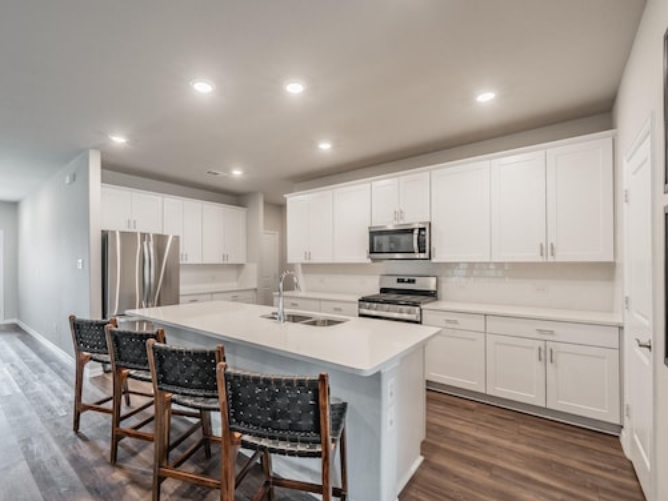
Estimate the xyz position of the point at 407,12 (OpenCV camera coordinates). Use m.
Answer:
(0.37, -1.23, 1.85)

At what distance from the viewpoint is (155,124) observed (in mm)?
3162

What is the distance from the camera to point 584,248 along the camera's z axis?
3.05 metres

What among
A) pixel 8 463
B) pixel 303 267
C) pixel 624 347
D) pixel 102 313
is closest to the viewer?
pixel 8 463

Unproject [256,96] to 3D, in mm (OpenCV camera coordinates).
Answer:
(-621, -1205, 2682)

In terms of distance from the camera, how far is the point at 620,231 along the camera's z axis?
279 centimetres

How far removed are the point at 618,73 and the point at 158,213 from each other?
17.0ft

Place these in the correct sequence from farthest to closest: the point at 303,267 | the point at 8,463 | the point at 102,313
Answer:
the point at 303,267 > the point at 102,313 > the point at 8,463

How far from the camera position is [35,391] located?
3261 millimetres

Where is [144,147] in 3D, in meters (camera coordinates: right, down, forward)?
(-2.17, -1.17, 3.78)

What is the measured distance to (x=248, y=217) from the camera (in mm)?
6394

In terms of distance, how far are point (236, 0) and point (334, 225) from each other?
3.19 meters

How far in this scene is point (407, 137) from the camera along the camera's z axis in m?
3.68

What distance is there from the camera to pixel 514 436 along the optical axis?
263 centimetres

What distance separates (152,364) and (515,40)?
279 centimetres

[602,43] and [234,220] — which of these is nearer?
[602,43]

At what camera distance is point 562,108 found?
122 inches

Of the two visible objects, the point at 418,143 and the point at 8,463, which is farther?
the point at 418,143

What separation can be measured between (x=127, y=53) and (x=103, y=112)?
3.52ft

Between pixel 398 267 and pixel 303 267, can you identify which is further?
pixel 303 267

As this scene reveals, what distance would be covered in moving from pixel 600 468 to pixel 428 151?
3.23 metres

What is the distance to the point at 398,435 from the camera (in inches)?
72.9

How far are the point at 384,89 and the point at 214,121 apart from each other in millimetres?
1575
